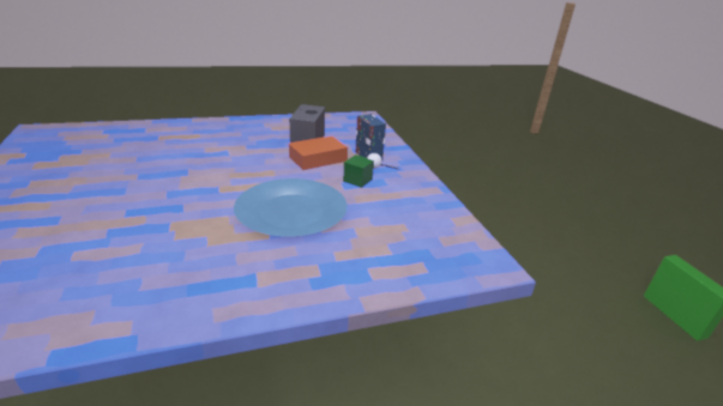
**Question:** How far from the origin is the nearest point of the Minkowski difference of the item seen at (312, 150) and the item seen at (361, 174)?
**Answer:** 6 cm

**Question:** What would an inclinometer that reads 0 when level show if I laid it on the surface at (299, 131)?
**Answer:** 90°

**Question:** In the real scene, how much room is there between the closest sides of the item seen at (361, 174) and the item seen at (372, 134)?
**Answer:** 6 cm

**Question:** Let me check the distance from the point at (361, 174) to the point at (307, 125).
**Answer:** 20 cm

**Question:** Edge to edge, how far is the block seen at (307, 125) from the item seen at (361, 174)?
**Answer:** 13 cm

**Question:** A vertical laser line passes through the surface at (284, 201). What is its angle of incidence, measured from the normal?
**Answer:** 0°

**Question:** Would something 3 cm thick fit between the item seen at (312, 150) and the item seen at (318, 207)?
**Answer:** yes

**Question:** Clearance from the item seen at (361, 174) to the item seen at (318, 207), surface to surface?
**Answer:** 5 cm

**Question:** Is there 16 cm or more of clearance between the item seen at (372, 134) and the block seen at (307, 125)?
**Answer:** no

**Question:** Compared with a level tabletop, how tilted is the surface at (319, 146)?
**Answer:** 2°

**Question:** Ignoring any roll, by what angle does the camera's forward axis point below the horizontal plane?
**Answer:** 31°

